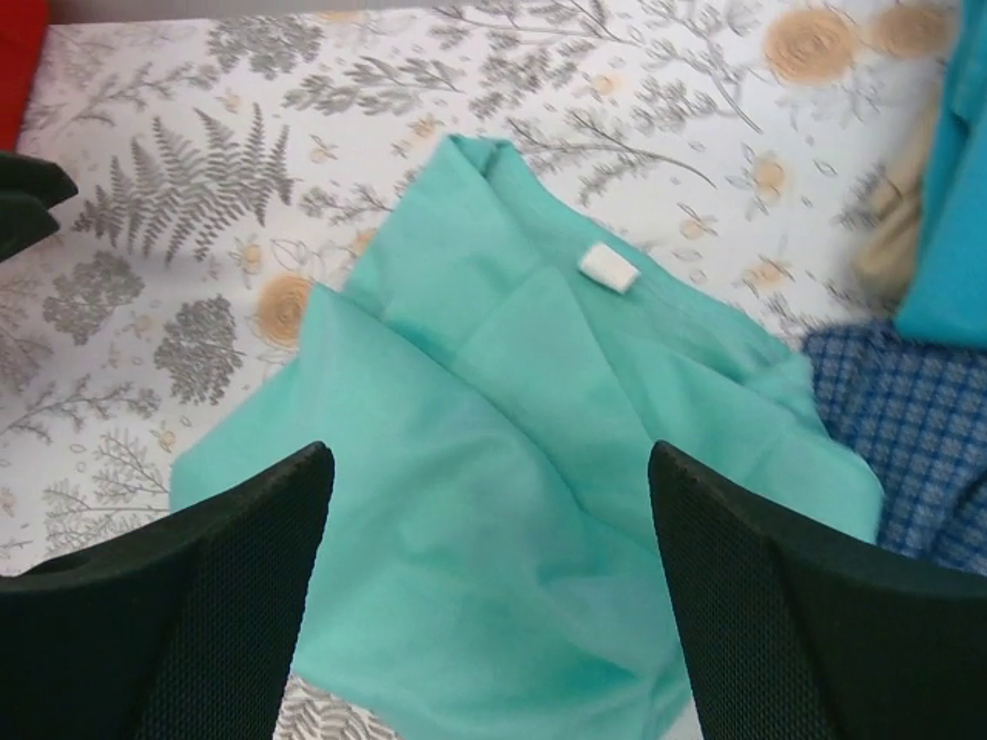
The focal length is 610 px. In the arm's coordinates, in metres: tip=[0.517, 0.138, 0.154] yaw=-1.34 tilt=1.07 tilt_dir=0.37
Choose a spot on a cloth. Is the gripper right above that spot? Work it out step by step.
Cloth: at (491, 393)
Going straight down, the gripper lands at: (547, 466)
Offset right in the image ~ -0.031 m
Offset up in the image ~ 0.034 m
Image right, in the arm's axes = (cos(yaw), sin(yaw)) = (cos(-1.34), sin(-1.34)) = (0.229, -0.973)
Image up, in the arm's axes = (-sin(yaw), cos(yaw)) = (0.973, 0.229)
Move = offset right * image right + offset up * image up = -0.031 * (0.229, -0.973) + 0.034 * (0.973, 0.229) = (0.026, 0.038) m
Target = tip + move = (0.517, 0.138) + (0.026, 0.038) = (0.543, 0.176) m
Distance to move = sqrt(0.026**2 + 0.038**2) = 0.046 m
Lined up (within 0.02 m)? 0.046 >= 0.02, so no
